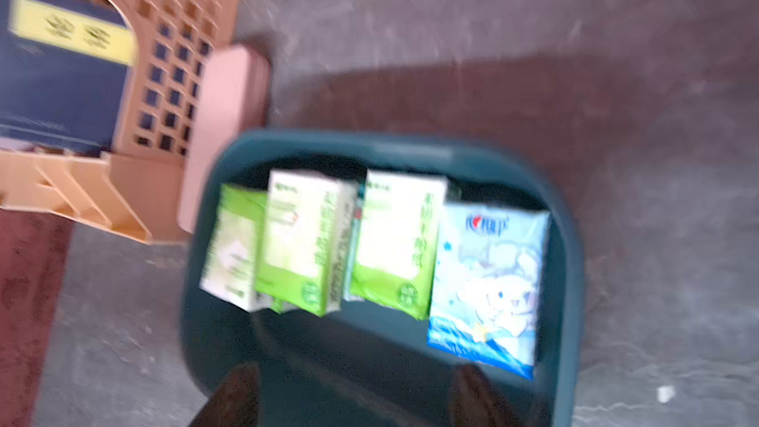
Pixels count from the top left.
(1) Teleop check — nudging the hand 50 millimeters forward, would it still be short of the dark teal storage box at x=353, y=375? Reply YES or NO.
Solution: YES
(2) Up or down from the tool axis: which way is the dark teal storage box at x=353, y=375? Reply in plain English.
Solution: Shift down.
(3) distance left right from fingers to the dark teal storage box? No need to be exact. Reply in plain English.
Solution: It's 2 millimeters to the right.
